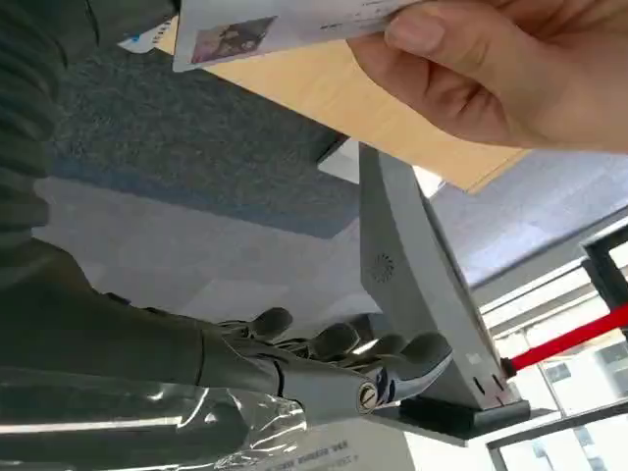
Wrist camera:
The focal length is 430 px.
Assess if pixel (x=580, y=176) is at a larger distance from the camera than pixel (x=459, y=394). Return a boolean. Answer: true
Please tell me the depth of pixel (x=267, y=263) as seen from the camera. Measure in m. Digits only. Answer: 2.23
What distance is pixel (x=605, y=199) from the camera at, in m? Digits only. Answer: 2.50
